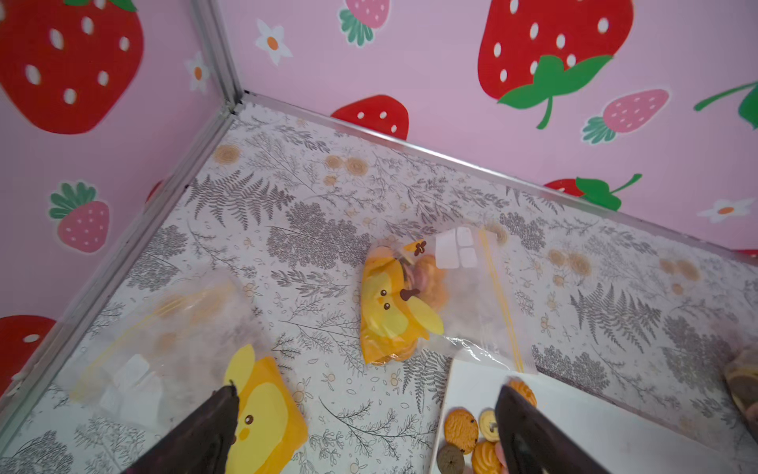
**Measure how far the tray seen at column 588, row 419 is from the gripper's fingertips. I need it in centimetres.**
Approx. 39.5 centimetres

